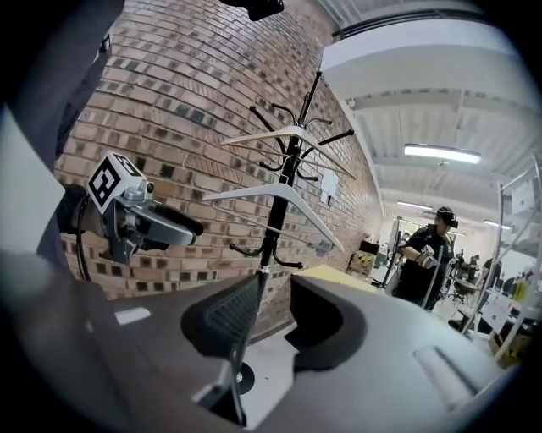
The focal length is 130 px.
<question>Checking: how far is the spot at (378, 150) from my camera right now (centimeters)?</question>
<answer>Roughly 202.9cm</answer>
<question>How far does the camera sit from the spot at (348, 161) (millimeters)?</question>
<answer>Roughly 1327mm</answer>
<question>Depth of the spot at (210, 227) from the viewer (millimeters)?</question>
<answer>Roughly 524mm</answer>
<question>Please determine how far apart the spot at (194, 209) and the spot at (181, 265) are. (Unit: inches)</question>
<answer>Roughly 10.1in</answer>
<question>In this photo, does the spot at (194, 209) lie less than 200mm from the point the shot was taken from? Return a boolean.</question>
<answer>False</answer>
